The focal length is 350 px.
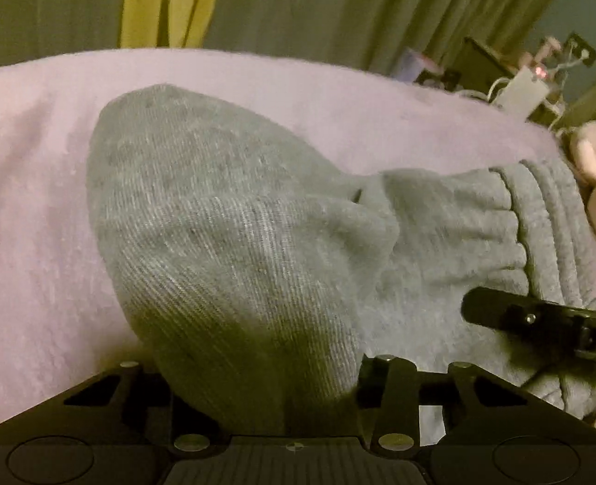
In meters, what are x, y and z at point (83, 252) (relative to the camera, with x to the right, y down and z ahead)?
(-0.099, 0.004, 0.140)

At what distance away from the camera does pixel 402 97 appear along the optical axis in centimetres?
40.4

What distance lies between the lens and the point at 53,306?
4.68 inches

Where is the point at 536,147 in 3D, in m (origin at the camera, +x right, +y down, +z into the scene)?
(0.448, -0.186, 0.526)

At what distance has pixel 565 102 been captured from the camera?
923 millimetres

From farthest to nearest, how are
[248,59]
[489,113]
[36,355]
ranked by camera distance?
[489,113]
[248,59]
[36,355]

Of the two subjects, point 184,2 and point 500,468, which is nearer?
point 500,468

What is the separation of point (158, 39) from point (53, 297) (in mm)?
877

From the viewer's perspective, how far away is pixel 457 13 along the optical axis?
98.6 cm

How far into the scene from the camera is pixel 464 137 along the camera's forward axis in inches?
15.61

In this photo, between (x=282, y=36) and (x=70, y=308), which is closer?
(x=70, y=308)

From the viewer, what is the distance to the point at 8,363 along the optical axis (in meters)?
0.099

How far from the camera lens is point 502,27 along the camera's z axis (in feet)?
3.525

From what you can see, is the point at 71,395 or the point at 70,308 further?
the point at 70,308

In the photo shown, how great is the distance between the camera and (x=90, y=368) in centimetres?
11.2

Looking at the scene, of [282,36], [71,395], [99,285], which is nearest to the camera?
[71,395]

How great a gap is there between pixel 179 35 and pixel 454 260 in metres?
0.884

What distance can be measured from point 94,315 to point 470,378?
0.453 feet

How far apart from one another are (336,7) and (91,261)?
107.9 centimetres

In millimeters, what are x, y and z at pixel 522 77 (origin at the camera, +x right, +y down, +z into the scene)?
(758, -573, 905)

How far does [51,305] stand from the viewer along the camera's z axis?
119 mm

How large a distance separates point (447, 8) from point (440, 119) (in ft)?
3.149

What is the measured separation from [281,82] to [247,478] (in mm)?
343
